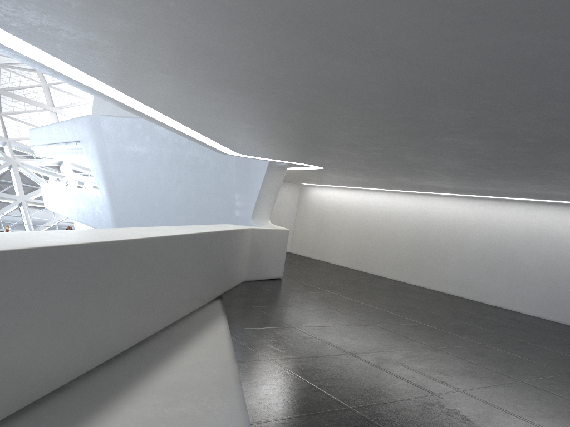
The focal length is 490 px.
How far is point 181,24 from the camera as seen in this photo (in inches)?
168

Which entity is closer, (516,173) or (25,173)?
(516,173)

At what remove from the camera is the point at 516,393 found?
7863 mm

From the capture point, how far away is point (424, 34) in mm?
3849

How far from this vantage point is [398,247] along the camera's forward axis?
21.6 m

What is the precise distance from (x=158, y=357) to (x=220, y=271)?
4.69 m

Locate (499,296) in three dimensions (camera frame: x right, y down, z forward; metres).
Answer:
(7.69, 2.98, 17.69)

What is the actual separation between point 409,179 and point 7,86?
154 feet

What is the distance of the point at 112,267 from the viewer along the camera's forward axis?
6524mm

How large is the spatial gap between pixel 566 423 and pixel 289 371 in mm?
3913

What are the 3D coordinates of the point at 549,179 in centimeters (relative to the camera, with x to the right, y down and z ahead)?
(602, -77, 1122)

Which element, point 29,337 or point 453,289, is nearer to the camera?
point 29,337

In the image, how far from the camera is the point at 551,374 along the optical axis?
938 cm

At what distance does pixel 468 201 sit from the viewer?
19.1 metres

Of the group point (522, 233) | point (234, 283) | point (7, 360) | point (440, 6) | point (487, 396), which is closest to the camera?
point (440, 6)

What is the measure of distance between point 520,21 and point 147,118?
749 centimetres

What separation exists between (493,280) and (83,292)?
15713 mm

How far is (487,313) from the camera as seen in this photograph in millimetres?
15700

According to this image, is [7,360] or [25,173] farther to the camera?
[25,173]

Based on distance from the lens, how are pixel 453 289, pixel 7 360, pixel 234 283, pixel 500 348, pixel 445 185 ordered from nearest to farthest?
pixel 7 360 < pixel 500 348 < pixel 234 283 < pixel 445 185 < pixel 453 289

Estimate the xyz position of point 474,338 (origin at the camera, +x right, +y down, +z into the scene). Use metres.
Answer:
(4.46, 2.95, 11.61)

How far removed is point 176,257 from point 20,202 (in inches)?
1733

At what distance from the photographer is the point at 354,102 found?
629 centimetres
